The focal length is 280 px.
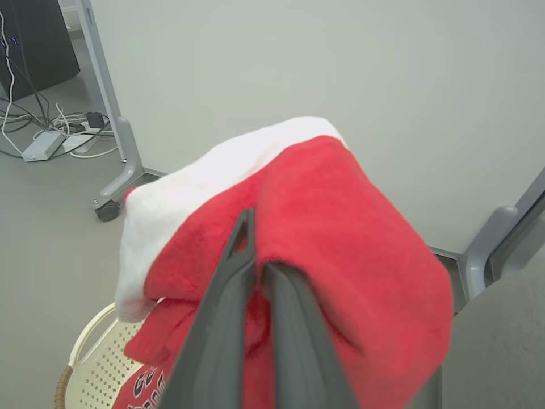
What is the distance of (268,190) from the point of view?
9.1 centimetres

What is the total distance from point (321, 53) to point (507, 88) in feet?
1.003

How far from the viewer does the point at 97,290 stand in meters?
0.614

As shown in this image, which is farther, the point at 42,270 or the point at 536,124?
the point at 42,270

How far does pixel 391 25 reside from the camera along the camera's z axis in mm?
436

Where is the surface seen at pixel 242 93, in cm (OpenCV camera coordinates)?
(-6.5, -23.9, 58.9)

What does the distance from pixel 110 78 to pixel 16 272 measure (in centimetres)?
53.7

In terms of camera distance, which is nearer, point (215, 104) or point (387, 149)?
point (387, 149)

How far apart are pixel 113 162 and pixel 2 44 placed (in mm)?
921

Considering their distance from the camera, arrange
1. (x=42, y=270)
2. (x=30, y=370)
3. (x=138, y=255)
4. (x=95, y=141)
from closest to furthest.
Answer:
(x=138, y=255), (x=30, y=370), (x=42, y=270), (x=95, y=141)

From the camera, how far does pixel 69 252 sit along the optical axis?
26.96 inches

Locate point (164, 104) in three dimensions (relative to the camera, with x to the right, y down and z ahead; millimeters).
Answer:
(-269, -250, 675)

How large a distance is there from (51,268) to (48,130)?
770mm

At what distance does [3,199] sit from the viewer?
81.7cm

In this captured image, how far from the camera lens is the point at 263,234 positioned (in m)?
0.077

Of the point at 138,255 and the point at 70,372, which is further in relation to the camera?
the point at 70,372

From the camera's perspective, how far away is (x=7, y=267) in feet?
2.097

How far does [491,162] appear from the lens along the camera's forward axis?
0.513 meters

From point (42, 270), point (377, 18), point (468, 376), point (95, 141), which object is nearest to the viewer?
point (468, 376)

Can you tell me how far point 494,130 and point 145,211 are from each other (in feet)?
1.917

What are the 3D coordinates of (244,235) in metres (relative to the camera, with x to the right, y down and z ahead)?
(-0.009, 0.009, 0.084)

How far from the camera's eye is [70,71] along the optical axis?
5.425ft

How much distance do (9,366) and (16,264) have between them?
0.882 feet
